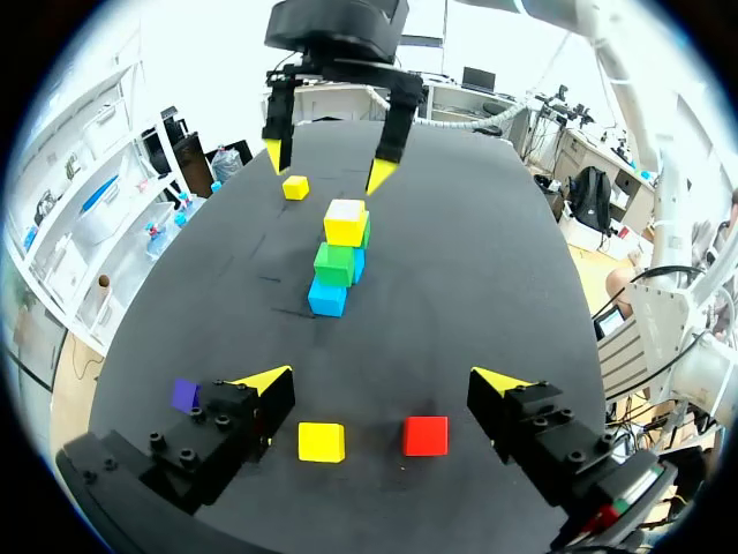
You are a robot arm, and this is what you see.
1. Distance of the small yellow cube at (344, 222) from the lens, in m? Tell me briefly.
0.194 metres.
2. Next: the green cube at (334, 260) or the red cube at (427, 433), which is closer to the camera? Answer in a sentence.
The red cube is nearer the lens.
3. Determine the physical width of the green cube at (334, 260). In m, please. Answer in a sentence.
That'd be about 0.034 metres.
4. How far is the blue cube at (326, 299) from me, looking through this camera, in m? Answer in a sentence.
Its depth is about 0.218 metres.
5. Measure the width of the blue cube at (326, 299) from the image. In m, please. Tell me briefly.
Around 0.036 metres across.
